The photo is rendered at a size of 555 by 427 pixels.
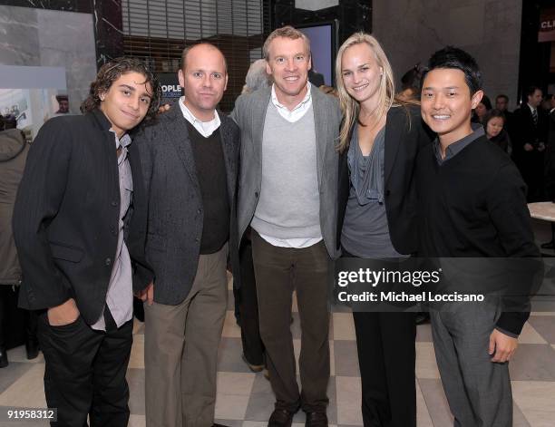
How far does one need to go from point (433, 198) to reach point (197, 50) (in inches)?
45.6

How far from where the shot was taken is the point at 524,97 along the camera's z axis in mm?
9320

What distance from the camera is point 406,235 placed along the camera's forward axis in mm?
2059

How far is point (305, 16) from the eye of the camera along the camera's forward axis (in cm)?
719

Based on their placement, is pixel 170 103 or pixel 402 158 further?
pixel 170 103

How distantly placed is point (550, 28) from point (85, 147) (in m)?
10.5

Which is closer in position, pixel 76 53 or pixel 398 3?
pixel 76 53

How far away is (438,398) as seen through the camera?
2.87 m

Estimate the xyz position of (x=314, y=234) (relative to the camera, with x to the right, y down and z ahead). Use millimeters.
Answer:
(173, 98, 2328)

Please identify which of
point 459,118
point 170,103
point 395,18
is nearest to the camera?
point 459,118

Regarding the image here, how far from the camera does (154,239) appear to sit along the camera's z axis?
2111mm

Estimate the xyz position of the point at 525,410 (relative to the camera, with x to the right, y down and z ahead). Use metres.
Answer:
(1.37, 1.08, 2.73)

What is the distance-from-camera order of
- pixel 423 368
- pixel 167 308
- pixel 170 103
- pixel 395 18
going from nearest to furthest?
pixel 167 308, pixel 170 103, pixel 423 368, pixel 395 18

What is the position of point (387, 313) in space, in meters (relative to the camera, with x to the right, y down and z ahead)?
(0.47, 0.43, 2.12)

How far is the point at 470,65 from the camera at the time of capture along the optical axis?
1791mm

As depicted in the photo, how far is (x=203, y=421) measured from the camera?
7.86 feet

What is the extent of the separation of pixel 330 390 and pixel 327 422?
0.38 meters

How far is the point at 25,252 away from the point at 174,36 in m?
6.51

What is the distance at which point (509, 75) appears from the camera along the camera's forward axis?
9203mm

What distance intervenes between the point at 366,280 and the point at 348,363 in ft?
4.42

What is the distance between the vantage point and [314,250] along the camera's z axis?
235cm

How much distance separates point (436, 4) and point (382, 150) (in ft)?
29.0

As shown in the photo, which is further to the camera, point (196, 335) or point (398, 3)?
point (398, 3)
